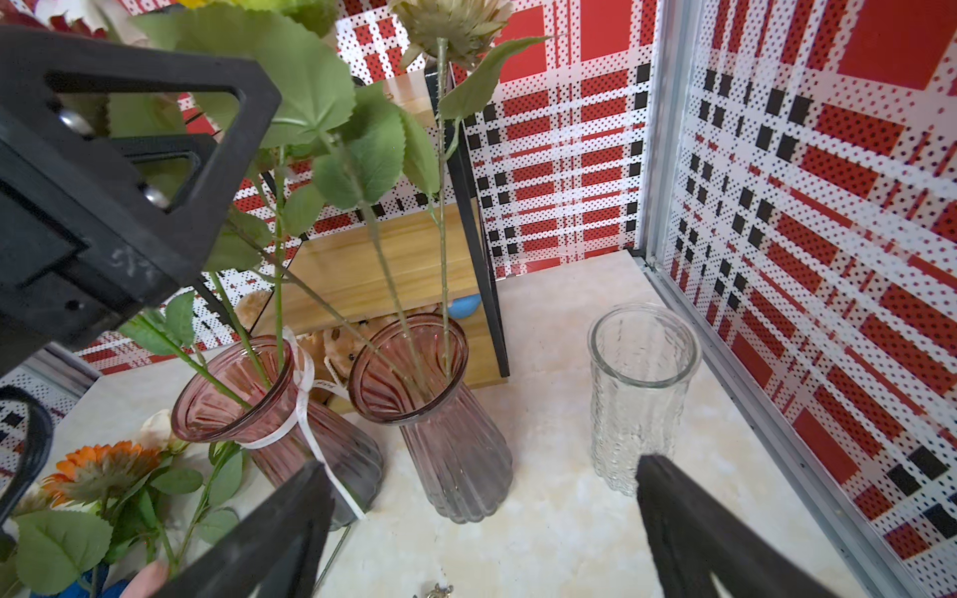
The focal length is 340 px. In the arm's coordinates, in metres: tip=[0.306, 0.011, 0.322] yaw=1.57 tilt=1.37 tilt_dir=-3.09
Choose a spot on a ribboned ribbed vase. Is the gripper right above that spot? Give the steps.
Ribboned ribbed vase: at (269, 410)
Going straight down, the gripper lands: below the picture
Offset right in the picture ≈ -0.200 m
Offset up in the picture ≈ 0.113 m
Picture right, in the arm's axes = (cos(yaw), sin(yaw)) = (cos(1.57), sin(1.57)) = (0.001, 1.000)
Picture up, in the arm's axes = (-sin(yaw), cos(yaw)) = (-1.000, 0.001)
Move = offset right × picture right + offset up × picture up = -0.200 × (0.001, 1.000) + 0.113 × (-1.000, 0.001) = (-0.113, -0.200) m
Goal = tip + move = (0.306, 0.011) + (-0.113, -0.200) = (0.193, -0.189) m
Length of the move = √((-0.113)² + (-0.200)²) = 0.230 m
Lined up (within 0.02 m)? 0.230 ≥ 0.02, so no
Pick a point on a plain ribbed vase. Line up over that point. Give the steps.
Plain ribbed vase: at (434, 414)
Going straight down, the gripper lands: below the picture
Offset right in the picture ≈ -0.056 m
Offset up in the picture ≈ 0.090 m
Picture right, in the arm's axes = (cos(yaw), sin(yaw)) = (cos(1.57), sin(1.57)) = (0.001, 1.000)
Picture up, in the arm's axes = (-sin(yaw), cos(yaw)) = (-1.000, 0.001)
Move = offset right × picture right + offset up × picture up = -0.056 × (0.001, 1.000) + 0.090 × (-1.000, 0.001) = (-0.090, -0.056) m
Goal = tip + move = (0.306, 0.011) + (-0.090, -0.056) = (0.216, -0.045) m
Length of the move = √((-0.090)² + (-0.056)²) = 0.106 m
Already lined up (within 0.02 m)? 0.106 ≥ 0.02, so no
